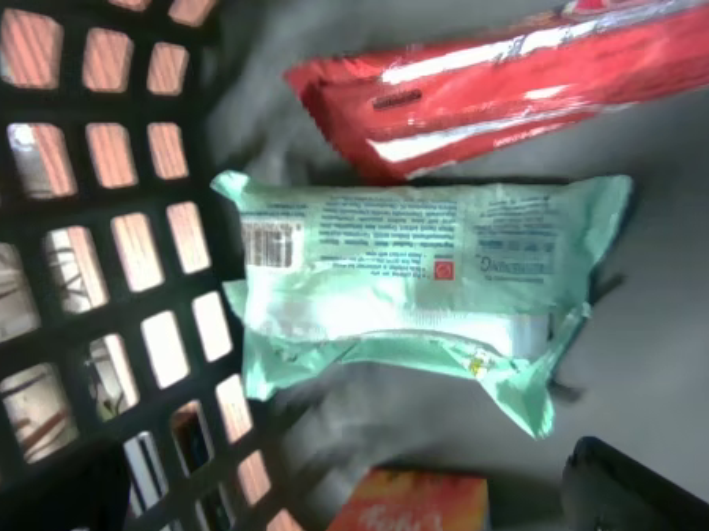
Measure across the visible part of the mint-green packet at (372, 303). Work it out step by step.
Real span ~ 12.8 cm
Opposite edges: (230, 302), (588, 306)
Span in pixels = sqrt((588 - 230)**2 + (306 - 302)**2) = 358 px
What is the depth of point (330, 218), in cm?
15.5
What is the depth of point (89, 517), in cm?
8.2
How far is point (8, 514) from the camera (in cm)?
6.4
